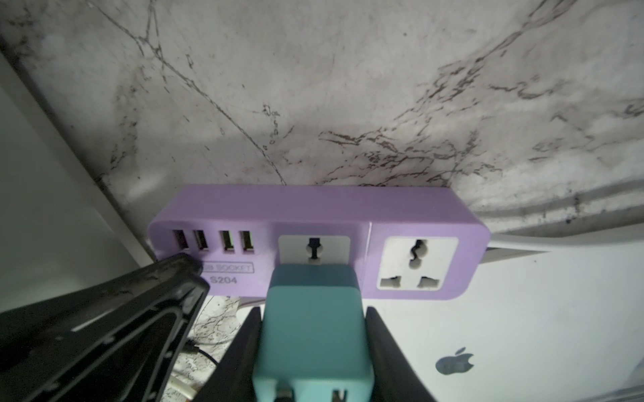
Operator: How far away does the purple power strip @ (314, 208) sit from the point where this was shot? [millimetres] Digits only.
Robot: 106
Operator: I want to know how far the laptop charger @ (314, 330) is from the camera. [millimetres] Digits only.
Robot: 80
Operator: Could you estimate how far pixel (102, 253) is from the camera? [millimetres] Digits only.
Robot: 134
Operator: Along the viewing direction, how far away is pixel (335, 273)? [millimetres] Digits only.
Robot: 102
